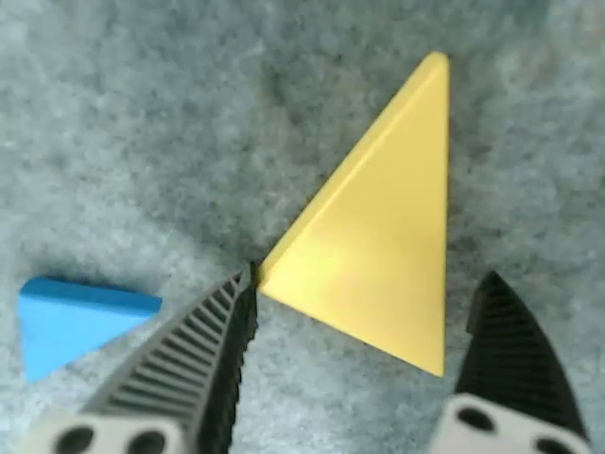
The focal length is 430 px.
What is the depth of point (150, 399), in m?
0.078
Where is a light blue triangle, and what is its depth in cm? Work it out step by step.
Pixel: (71, 317)
Opposite edges: (63, 280), (98, 347)
Size in the image = √((98 − 63)² + (347 − 280)²) = 76 px
Real size ≈ 1.9 cm
Distance = focal length × real size / size in the image = 430 × 1.9 / 76 = 10.8 cm
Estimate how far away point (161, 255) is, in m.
0.108
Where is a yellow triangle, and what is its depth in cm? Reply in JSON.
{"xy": [378, 246], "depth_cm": 10.2}
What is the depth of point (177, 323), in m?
0.094
